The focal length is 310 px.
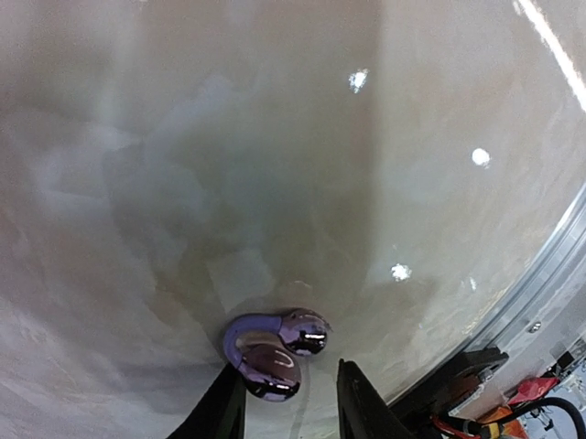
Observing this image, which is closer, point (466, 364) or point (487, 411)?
point (466, 364)

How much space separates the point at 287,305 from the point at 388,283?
0.029 meters

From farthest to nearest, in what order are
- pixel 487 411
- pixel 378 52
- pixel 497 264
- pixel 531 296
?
1. pixel 487 411
2. pixel 531 296
3. pixel 497 264
4. pixel 378 52

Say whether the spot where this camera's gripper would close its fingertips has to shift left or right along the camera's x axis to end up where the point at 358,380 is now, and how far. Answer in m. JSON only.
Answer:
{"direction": "right", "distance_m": 0.019}

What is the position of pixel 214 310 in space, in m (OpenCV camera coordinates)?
(-0.019, 0.024, 0.074)

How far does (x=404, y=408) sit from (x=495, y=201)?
0.145 m

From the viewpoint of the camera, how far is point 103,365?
0.260ft

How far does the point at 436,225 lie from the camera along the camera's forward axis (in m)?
0.076

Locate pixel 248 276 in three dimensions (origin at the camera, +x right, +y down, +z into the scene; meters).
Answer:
(-0.010, 0.014, 0.070)

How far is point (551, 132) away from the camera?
0.223 ft

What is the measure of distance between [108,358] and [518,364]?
33.3cm

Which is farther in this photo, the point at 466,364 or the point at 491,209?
the point at 466,364

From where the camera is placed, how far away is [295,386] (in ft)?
0.252

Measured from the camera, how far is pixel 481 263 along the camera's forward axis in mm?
93

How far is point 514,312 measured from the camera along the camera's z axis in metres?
0.134

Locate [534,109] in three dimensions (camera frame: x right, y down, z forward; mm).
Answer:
(65, -28, 62)

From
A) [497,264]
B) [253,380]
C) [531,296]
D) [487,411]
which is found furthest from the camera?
[487,411]

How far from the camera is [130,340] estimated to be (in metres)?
0.075

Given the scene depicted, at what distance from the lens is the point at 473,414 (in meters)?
0.339

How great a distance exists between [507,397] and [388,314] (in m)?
0.494

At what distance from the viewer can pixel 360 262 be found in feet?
0.250

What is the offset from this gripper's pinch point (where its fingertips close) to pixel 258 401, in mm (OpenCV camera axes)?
(-13, 23, 19)

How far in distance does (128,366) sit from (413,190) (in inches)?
3.80

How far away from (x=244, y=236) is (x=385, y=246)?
0.036 m

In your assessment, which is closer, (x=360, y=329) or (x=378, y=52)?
(x=378, y=52)

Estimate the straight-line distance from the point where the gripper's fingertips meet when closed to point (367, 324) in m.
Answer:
0.030

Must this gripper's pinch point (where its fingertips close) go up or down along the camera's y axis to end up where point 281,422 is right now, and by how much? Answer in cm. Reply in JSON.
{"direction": "down", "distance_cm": 5.3}
